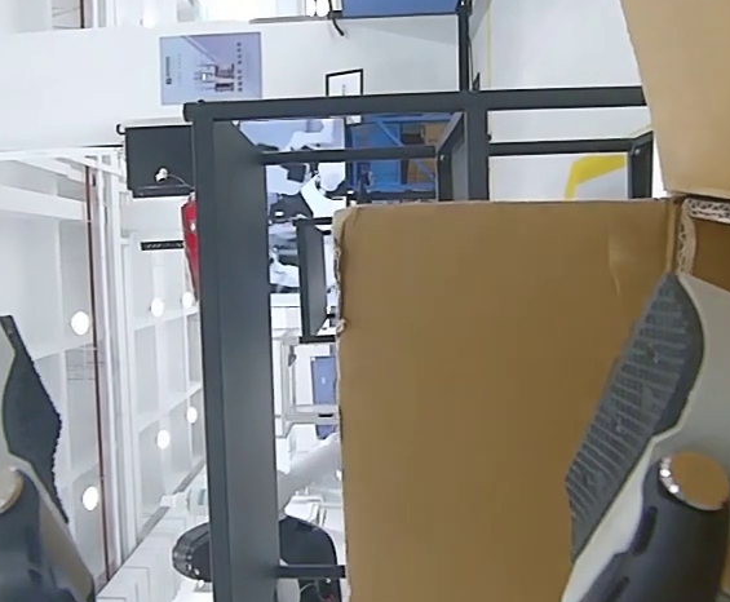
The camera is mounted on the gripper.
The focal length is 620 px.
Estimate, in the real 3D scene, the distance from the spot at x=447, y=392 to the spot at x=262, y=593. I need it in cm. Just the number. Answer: 81.4
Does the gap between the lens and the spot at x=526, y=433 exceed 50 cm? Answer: nope
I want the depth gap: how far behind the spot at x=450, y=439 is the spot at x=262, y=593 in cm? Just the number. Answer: 68.4
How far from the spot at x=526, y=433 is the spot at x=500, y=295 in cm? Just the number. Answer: 5.5
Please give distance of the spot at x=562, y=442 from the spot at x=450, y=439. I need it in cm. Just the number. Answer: 4.3
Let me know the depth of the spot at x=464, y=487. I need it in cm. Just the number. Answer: 25.0
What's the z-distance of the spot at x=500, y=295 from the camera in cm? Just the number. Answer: 22.8
